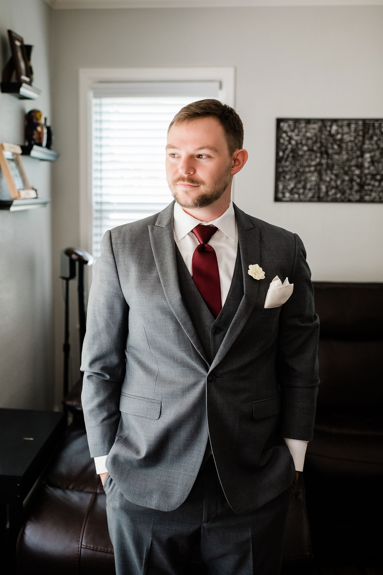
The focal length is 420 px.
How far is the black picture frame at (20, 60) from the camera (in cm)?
210.4
